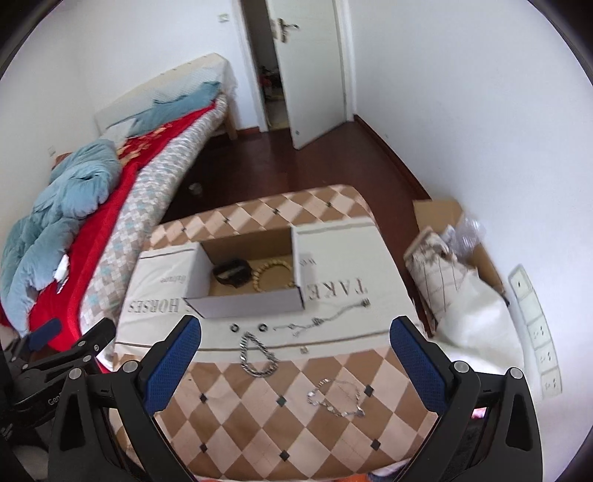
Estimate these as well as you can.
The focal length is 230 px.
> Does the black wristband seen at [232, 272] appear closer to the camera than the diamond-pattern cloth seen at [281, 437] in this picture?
Nope.
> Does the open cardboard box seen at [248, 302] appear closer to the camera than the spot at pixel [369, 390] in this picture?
Nope.
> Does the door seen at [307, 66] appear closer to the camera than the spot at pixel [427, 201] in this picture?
Nope.
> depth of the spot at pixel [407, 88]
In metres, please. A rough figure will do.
Roughly 0.90 metres.
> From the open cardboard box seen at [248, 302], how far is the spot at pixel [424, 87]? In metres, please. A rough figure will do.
Roughly 1.19 metres.
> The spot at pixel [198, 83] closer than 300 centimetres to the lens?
Yep.
